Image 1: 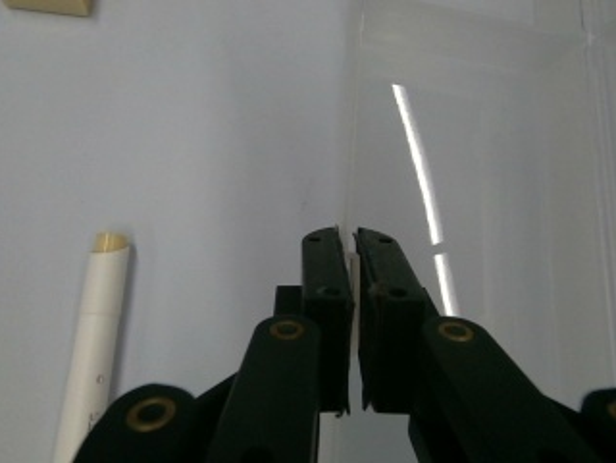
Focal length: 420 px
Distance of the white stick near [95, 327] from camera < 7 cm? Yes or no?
no
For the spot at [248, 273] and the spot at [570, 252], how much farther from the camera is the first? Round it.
3 cm
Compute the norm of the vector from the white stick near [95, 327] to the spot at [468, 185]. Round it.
13 cm
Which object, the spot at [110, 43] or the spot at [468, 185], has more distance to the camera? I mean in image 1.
the spot at [110, 43]
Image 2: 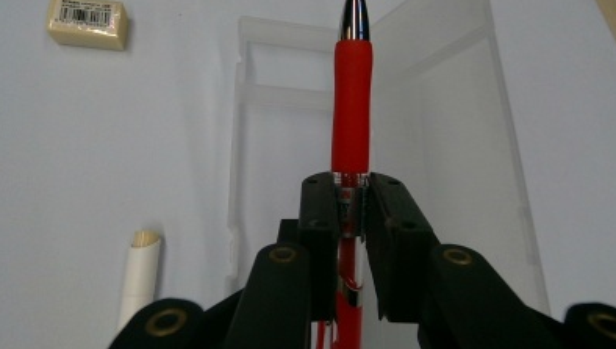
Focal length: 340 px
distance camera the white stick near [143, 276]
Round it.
15 cm
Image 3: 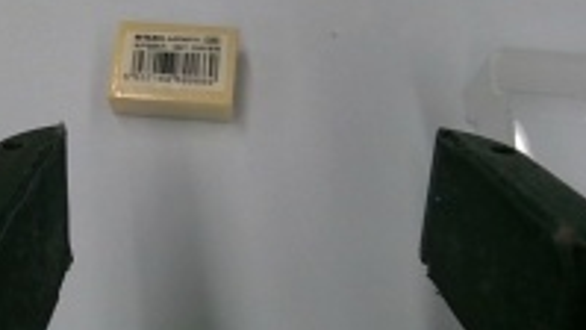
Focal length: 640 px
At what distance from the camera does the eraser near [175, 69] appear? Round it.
16 cm
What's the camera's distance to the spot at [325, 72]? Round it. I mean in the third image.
18 cm
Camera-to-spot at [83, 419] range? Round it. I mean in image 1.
13 cm
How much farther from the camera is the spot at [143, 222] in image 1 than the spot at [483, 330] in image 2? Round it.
11 cm
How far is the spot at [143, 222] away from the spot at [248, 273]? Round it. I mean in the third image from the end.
4 cm
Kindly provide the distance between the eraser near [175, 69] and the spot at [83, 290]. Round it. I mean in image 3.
6 cm
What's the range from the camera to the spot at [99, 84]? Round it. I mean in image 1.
17 cm
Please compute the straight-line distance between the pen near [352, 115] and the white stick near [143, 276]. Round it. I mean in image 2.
12 cm
